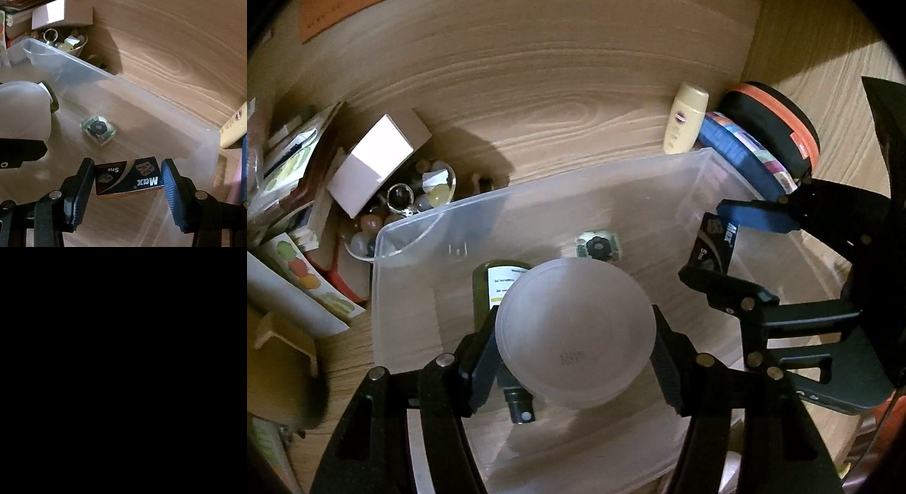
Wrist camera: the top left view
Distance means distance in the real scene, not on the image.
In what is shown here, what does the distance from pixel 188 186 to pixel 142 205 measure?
94 millimetres

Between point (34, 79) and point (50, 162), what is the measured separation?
5.58 inches

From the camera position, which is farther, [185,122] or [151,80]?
[151,80]

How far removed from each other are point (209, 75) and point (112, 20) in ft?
0.564

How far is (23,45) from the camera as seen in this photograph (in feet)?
0.571

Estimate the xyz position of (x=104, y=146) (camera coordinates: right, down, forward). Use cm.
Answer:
(-2.1, 2.7, 19.5)

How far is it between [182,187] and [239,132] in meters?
0.181

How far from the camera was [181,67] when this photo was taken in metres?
0.235

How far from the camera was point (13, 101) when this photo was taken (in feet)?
0.361

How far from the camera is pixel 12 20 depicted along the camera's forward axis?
17.3 cm

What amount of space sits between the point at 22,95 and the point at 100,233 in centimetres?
14.3

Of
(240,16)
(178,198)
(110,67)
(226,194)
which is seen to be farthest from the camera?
(110,67)

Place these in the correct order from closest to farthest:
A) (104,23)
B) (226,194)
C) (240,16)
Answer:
1. (240,16)
2. (226,194)
3. (104,23)

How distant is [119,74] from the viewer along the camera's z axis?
0.288 meters

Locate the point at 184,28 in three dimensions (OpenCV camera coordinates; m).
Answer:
(0.084, -0.131, 0.194)

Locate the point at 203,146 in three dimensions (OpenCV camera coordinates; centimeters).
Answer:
(8.0, 2.3, 15.3)

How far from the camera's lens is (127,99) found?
166 mm

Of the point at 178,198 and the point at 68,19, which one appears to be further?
the point at 68,19

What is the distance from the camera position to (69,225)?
6.5cm

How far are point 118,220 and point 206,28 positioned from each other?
255mm

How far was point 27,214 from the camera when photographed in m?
0.065

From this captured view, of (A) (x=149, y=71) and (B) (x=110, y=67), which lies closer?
(A) (x=149, y=71)

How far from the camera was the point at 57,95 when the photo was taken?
0.731 ft
